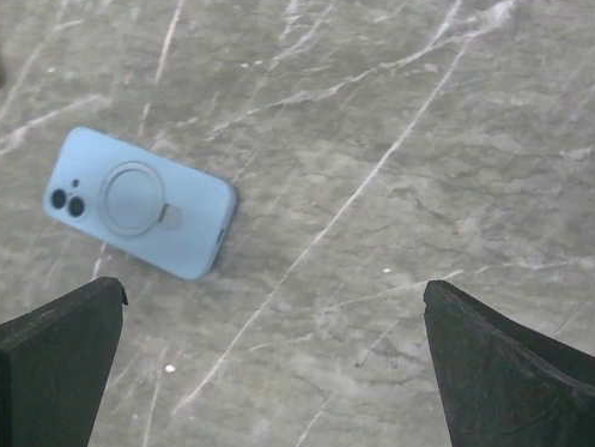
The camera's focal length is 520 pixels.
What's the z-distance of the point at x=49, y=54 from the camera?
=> 43.0 cm.
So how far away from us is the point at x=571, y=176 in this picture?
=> 31.6 cm.
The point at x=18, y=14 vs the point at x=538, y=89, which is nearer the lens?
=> The point at x=538, y=89.
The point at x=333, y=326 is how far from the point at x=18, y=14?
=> 37.6 cm.
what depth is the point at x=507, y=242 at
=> 32.3 cm.
